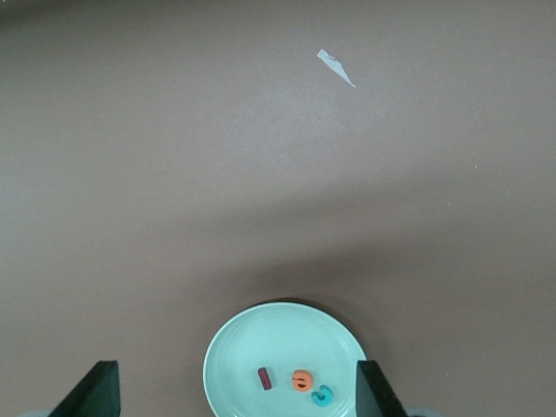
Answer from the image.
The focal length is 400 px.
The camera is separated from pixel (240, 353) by 49 centimetres.
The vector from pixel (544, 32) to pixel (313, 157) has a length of 26 centimetres.
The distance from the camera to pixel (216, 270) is 48 centimetres.
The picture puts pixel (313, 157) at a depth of 45 centimetres.
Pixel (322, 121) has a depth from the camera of 45 centimetres.
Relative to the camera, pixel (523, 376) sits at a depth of 47 centimetres.
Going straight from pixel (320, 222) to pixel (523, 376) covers 30 centimetres.
